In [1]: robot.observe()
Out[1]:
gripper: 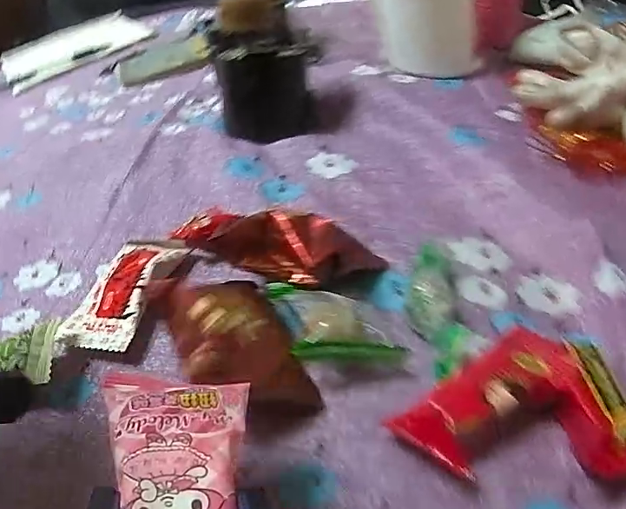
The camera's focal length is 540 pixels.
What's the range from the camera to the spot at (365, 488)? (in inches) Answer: Roughly 6.1 inches.
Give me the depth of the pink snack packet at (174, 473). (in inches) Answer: Roughly 4.3 inches.
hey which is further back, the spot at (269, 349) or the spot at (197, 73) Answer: The spot at (197, 73).
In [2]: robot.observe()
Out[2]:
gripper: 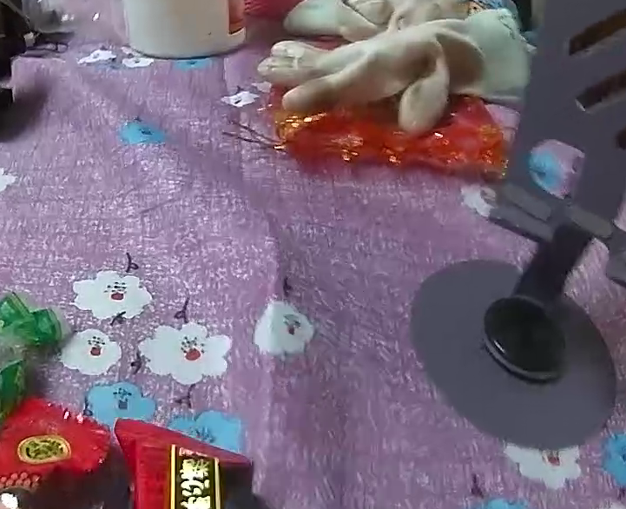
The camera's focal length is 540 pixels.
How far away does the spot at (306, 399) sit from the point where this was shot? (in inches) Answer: Roughly 5.5 inches.
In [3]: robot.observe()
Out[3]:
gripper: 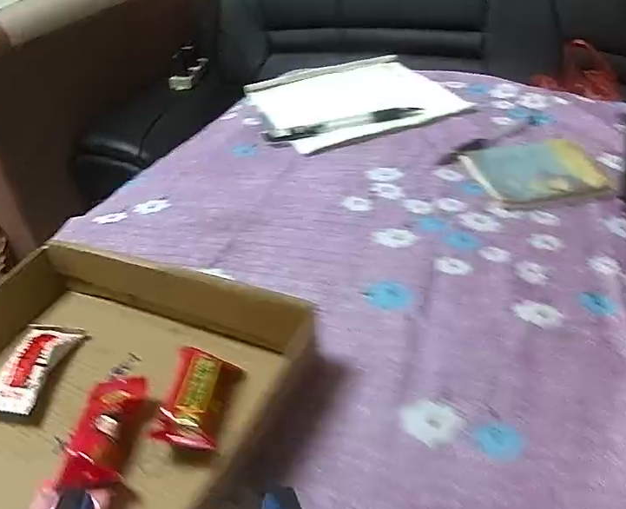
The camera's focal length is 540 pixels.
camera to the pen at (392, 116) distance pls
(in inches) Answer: Roughly 19.9 inches.
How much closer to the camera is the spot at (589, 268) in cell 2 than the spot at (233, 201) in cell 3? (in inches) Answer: 7.6 inches.
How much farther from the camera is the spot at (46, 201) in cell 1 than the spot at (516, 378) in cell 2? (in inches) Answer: 5.7 inches.
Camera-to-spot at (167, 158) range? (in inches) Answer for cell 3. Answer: Roughly 19.6 inches.
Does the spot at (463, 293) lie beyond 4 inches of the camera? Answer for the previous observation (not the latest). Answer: Yes.
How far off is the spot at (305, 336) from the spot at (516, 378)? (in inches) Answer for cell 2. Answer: Roughly 3.0 inches.
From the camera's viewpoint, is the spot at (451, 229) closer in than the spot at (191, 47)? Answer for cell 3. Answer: Yes.
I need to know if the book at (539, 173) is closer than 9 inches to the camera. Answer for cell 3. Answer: No.
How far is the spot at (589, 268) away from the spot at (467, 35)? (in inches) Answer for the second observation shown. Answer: Roughly 5.7 inches.
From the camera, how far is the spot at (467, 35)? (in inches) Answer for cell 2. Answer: Roughly 11.0 inches.
